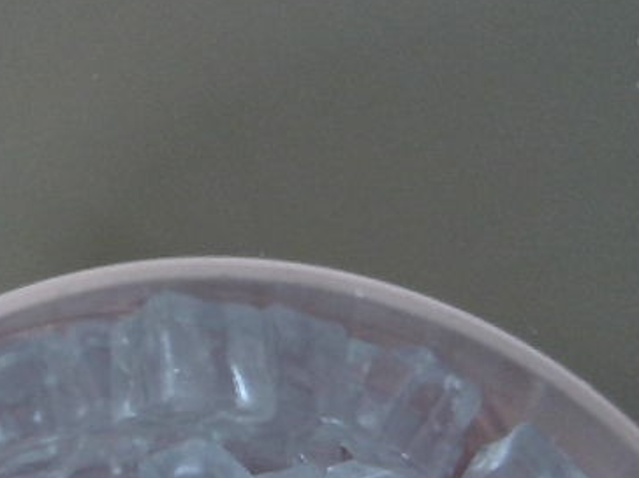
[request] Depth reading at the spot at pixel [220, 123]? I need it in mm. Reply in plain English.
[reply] Looking through the camera, the spot at pixel [220, 123] is about 228 mm away.
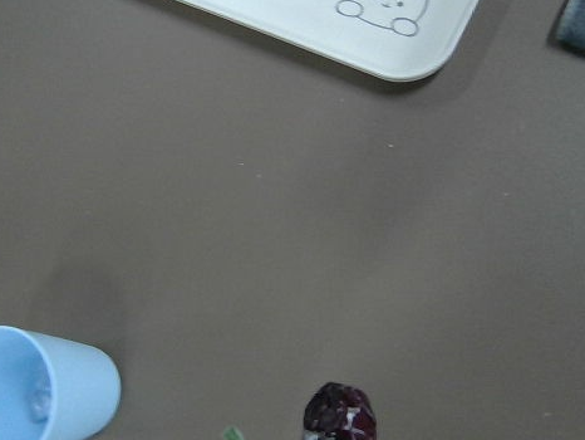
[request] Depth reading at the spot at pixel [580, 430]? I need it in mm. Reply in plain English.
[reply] Looking through the camera, the spot at pixel [580, 430] is about 307 mm away.
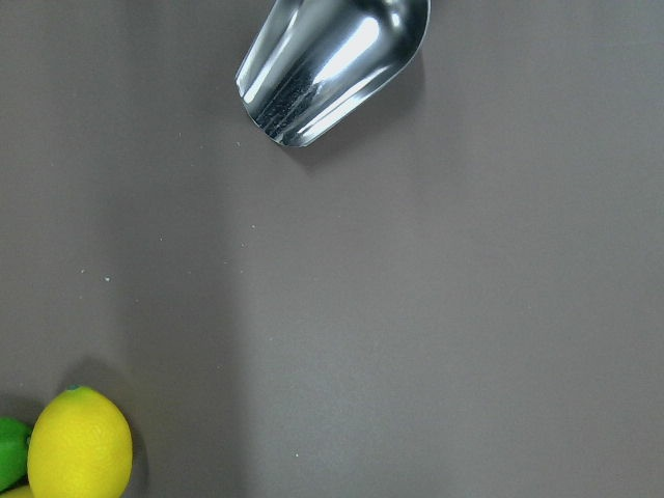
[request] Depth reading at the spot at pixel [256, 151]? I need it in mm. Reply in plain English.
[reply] Looking through the camera, the spot at pixel [256, 151] is about 357 mm away.
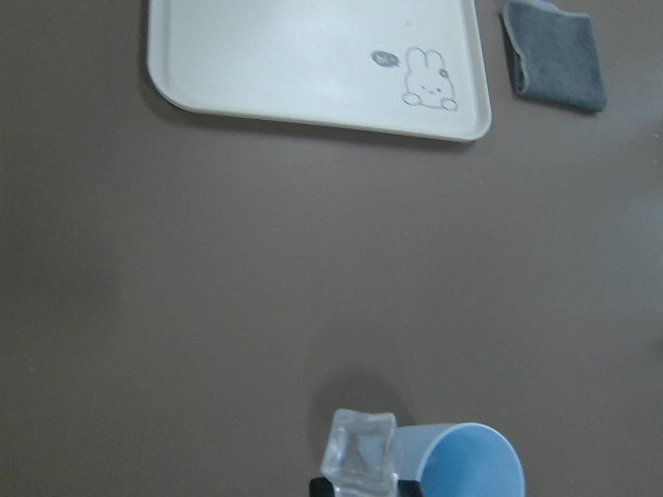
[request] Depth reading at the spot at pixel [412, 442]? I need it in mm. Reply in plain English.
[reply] Looking through the camera, the spot at pixel [412, 442] is about 298 mm away.
